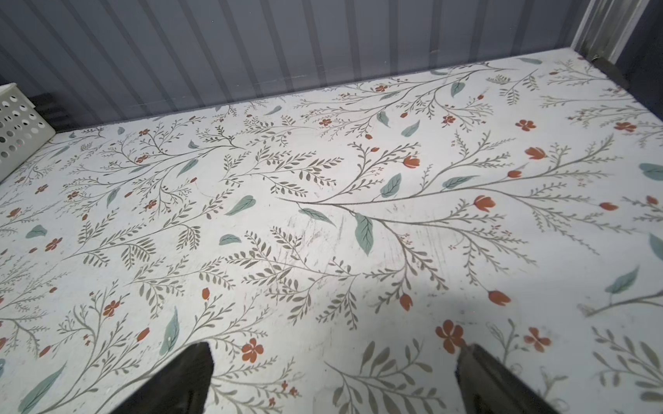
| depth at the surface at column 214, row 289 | 214 mm |
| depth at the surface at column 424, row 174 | 246 mm |
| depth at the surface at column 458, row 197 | 222 mm |
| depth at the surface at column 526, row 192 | 212 mm |
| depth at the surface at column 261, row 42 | 378 mm |
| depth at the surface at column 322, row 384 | 155 mm |
